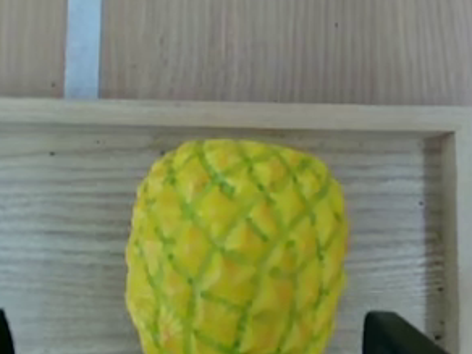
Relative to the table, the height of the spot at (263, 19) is 0 mm.
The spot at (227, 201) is 65 mm above the table.
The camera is 213 mm above the table.
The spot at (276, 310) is 63 mm above the table.
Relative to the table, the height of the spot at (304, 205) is 60 mm.
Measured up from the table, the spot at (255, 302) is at 65 mm.
